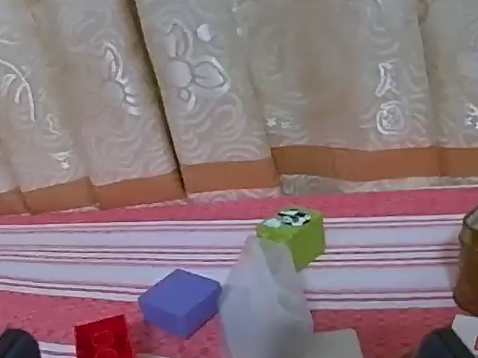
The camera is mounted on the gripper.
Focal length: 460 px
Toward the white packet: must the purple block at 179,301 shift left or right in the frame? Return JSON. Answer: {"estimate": "right"}
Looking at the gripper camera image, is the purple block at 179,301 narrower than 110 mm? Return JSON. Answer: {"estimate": true}
